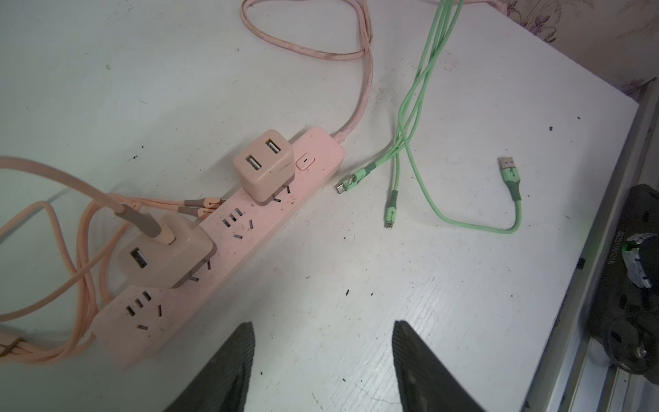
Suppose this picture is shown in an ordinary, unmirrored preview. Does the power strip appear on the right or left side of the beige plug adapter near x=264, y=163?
Left.
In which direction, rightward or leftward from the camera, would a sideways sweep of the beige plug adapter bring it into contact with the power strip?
Leftward.
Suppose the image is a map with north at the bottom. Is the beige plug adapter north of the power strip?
No.
